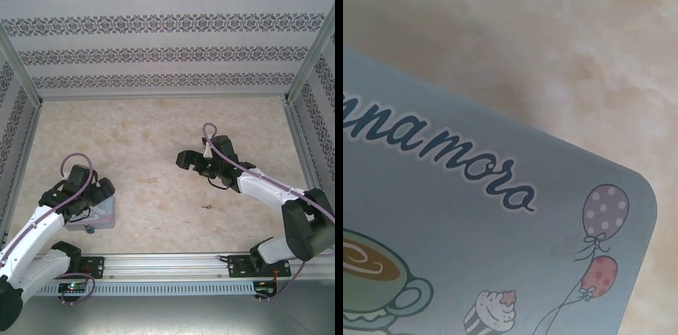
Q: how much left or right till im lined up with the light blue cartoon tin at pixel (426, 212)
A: About 2.1 cm left, I think.
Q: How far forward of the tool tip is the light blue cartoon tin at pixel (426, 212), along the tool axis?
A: 1.0 cm.
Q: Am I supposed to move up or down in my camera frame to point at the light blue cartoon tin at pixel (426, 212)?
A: Up, in the image.
